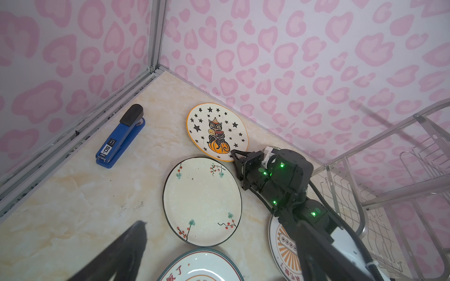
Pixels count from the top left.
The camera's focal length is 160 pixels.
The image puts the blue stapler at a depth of 0.349 m.
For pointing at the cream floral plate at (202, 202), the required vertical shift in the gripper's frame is down.
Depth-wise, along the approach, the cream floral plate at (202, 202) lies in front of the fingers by 0.223 m.
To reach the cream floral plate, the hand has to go left.
